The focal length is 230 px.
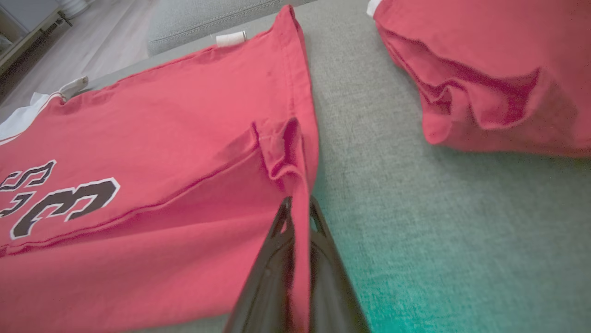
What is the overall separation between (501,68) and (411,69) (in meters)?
0.053

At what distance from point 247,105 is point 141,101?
11.7cm

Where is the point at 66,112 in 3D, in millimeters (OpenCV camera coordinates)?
(-252, -80, 239)

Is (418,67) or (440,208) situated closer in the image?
(440,208)

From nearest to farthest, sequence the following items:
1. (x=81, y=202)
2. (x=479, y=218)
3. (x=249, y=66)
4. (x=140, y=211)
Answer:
(x=479, y=218)
(x=140, y=211)
(x=81, y=202)
(x=249, y=66)

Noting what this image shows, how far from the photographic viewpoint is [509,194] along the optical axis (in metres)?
0.102

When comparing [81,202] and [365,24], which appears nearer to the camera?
[81,202]

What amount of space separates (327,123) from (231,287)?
106mm

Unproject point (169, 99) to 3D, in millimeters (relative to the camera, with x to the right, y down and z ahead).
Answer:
(-109, -73, 194)

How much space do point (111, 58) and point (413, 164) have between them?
1837 mm

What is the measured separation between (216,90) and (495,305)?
8.40 inches

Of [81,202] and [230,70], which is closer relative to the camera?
[81,202]

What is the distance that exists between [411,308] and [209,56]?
0.250m

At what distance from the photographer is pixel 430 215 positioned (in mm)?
106

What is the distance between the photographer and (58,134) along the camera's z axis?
21.3 cm

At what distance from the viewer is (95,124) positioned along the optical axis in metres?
0.205

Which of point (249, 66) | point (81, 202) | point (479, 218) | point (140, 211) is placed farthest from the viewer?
point (249, 66)

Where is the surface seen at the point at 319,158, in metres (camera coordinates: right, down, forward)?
(0.014, -0.015, 0.131)

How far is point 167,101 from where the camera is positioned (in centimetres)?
19.3

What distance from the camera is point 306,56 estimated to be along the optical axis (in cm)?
18.3

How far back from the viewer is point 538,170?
0.104 metres

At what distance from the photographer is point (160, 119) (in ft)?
0.592

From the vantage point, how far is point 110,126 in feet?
0.643
